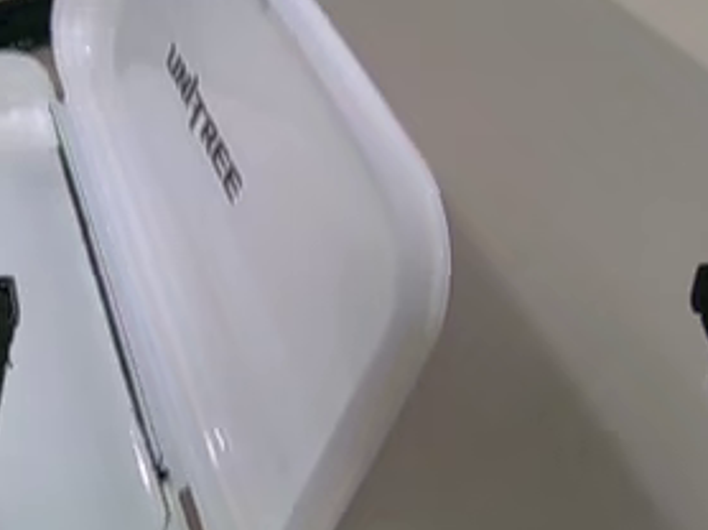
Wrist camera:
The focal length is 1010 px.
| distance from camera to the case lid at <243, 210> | 18.7cm |
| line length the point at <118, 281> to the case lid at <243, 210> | 6.1cm |
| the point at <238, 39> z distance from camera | 18.9cm |
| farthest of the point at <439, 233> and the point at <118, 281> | The point at <118, 281> |
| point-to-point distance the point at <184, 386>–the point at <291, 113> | 6.7cm |
